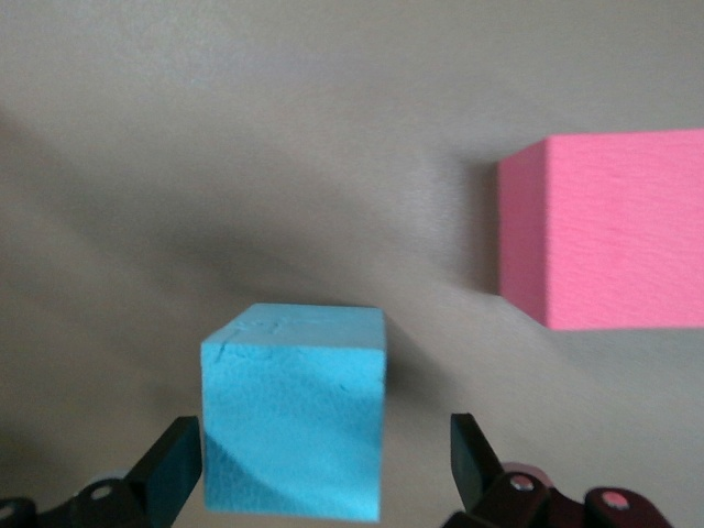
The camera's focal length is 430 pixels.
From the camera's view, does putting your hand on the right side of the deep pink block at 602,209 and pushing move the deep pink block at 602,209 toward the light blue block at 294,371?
yes
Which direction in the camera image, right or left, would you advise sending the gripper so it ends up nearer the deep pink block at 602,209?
right
